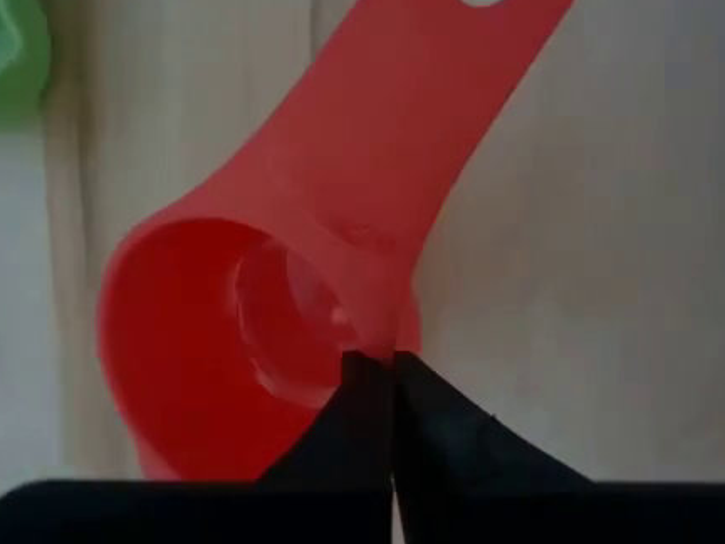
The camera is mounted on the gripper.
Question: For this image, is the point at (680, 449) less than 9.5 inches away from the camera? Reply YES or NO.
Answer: YES

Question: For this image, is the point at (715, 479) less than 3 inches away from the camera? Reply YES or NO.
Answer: NO

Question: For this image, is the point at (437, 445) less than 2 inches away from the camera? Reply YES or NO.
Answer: NO

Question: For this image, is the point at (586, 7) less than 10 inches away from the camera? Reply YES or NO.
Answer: YES

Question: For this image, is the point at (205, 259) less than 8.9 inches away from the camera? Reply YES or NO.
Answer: YES

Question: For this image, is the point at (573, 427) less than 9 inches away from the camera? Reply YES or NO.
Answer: YES

